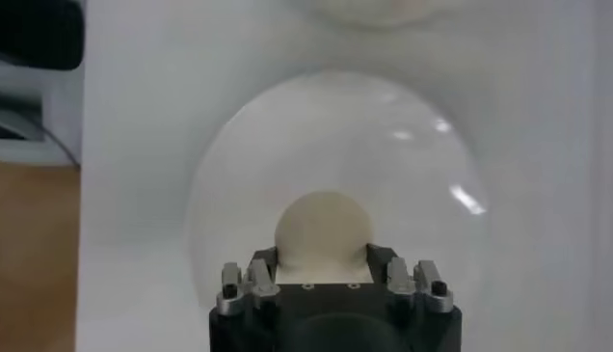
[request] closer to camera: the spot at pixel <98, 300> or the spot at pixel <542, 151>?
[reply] The spot at pixel <98, 300>
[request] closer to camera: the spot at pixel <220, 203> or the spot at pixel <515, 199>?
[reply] The spot at pixel <220, 203>
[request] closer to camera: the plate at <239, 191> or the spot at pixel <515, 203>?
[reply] The plate at <239, 191>
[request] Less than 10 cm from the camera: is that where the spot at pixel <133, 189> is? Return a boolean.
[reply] False
